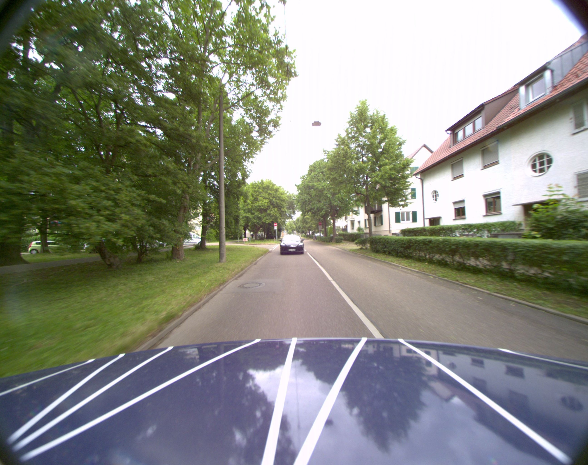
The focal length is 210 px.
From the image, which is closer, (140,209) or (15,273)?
(140,209)

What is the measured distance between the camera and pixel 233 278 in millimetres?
7588

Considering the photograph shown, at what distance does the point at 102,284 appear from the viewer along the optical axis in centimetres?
717

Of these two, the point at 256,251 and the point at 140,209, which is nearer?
the point at 140,209

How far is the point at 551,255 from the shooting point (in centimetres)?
418

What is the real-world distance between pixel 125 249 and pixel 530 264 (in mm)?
17365

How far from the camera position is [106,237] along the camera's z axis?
479 cm

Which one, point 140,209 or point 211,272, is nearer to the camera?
point 140,209

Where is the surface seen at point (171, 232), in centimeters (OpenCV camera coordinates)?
(-499, -8, 833)

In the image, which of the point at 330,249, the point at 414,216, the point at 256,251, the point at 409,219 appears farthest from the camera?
the point at 409,219

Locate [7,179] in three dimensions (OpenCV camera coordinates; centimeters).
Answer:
(-633, -121, 454)

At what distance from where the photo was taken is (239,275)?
822 cm

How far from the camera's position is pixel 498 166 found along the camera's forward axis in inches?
460

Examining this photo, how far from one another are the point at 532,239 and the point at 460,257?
3.07m

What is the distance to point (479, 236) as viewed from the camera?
1060 centimetres

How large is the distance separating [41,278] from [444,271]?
16.2 meters

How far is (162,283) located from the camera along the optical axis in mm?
7211

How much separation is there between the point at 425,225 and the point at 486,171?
658cm

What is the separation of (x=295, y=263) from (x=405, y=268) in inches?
222

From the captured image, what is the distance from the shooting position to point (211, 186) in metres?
20.5

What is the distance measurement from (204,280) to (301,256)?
8.75m

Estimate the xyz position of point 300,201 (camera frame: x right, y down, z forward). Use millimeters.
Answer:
(676, -4200, 25891)

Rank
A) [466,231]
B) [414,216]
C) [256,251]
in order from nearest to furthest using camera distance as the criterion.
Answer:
1. [466,231]
2. [256,251]
3. [414,216]
